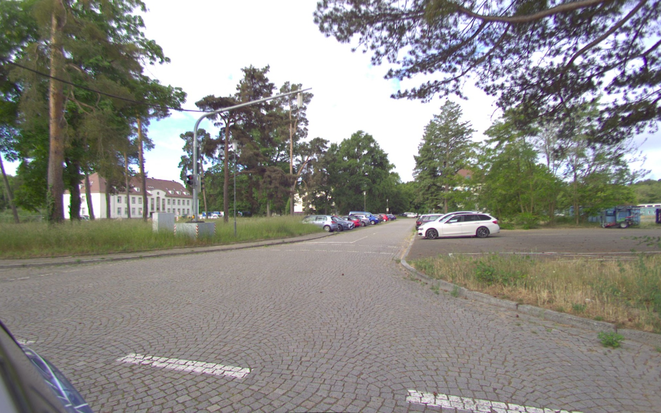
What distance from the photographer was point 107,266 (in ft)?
37.1

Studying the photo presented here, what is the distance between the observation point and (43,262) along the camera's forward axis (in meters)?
12.0

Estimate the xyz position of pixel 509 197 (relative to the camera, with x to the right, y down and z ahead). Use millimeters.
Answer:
(14995, -628, 27990)

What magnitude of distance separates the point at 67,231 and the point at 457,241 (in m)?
18.7

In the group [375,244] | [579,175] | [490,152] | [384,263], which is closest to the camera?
[384,263]

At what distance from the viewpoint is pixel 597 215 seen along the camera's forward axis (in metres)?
26.0

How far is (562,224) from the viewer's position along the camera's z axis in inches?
1140

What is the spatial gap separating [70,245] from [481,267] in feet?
49.4

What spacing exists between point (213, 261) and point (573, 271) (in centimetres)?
1036

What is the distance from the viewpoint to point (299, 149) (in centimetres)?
7884

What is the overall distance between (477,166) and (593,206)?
1112 cm

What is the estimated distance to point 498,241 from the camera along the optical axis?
1773 cm

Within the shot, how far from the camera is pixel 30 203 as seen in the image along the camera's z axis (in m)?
22.0

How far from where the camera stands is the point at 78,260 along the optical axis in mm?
12343

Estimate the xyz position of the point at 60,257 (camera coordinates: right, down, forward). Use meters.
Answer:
(-9.99, 1.93, 12.94)

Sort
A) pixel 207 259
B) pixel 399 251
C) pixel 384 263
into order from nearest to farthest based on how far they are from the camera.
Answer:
pixel 384 263 < pixel 207 259 < pixel 399 251

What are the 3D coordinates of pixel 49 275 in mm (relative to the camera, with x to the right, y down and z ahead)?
(-7620, 1874, 9469)

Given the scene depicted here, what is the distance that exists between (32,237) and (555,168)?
32.7m

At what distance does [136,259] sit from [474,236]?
17121 millimetres

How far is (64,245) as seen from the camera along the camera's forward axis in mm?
13840

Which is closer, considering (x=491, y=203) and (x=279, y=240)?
(x=279, y=240)

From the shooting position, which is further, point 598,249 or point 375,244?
point 375,244

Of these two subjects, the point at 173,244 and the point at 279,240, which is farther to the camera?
the point at 279,240
